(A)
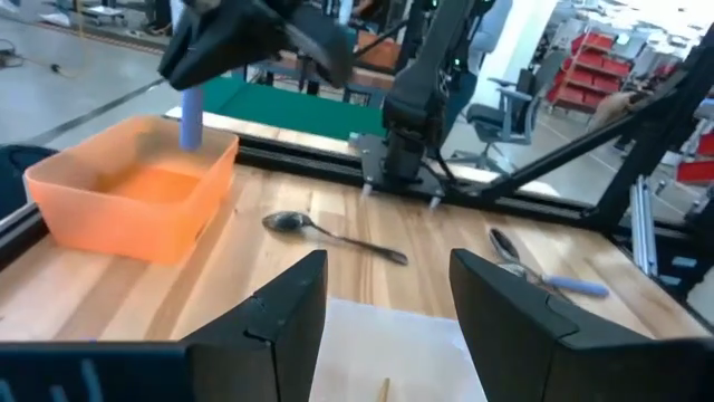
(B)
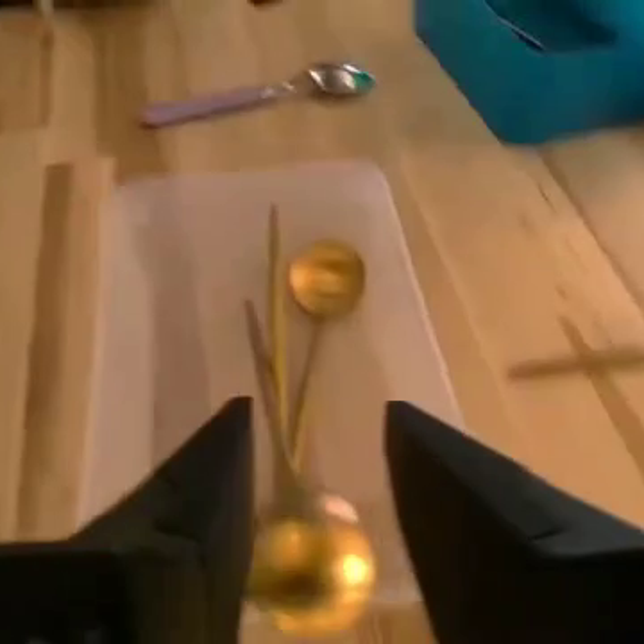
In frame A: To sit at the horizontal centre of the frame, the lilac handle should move left.
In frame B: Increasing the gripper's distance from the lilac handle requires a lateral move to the right.
